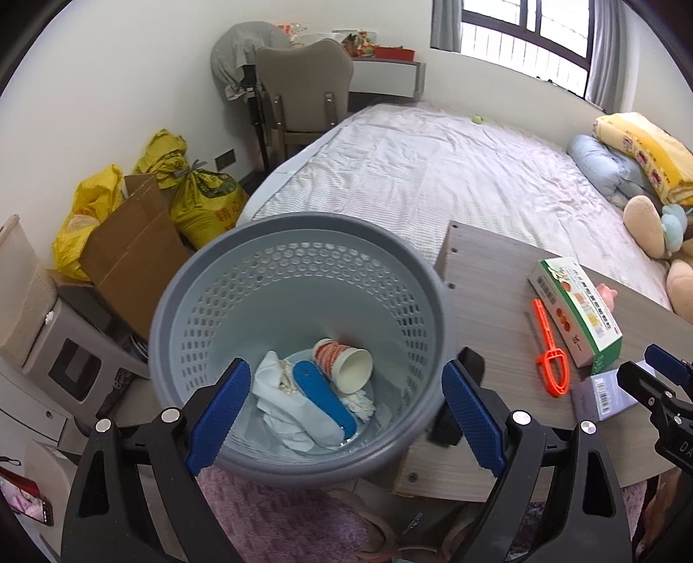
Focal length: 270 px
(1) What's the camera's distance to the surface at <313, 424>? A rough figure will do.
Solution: 0.33 meters
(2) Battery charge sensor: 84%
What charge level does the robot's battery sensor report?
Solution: 84%
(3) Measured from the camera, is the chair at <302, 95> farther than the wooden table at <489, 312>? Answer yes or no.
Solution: yes
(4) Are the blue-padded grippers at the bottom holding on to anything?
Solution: They don't appear to be holding an object, and they sit open in front of the basket.
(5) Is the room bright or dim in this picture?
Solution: Bright, with daylight from the window
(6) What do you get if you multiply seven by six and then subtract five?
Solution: Seven times six is 42, and subtracting five gives 37.
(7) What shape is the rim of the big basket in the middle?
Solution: The rim of the basket is round.
